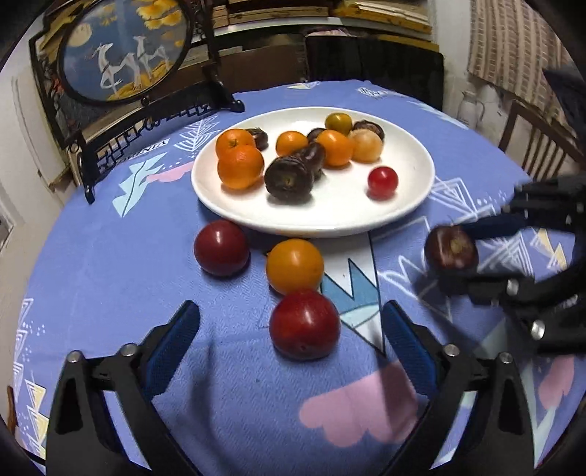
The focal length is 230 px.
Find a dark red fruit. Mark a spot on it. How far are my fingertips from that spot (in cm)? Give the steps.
Where the fingertips would meet: pixel (289, 299), depth: about 13.1 cm
Dark red fruit: pixel (304, 324), depth: about 10.4 cm
Forward = object depth - fingertip depth = 10.4 - 13.1 = -2.7 cm
Right of the fingertips: about 0.7 cm
Down from the fingertips: about 0.6 cm
Distance = sqrt(forward^2 + right^2 + down^2) = sqrt((-2.7)^2 + 0.7^2 + 0.6^2) = 2.9 cm
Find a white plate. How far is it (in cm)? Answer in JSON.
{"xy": [338, 209], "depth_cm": 18.9}
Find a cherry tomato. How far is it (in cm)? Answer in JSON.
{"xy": [383, 179], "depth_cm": 17.6}
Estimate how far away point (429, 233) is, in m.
0.121
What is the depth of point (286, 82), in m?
0.995
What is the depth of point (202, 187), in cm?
19.2
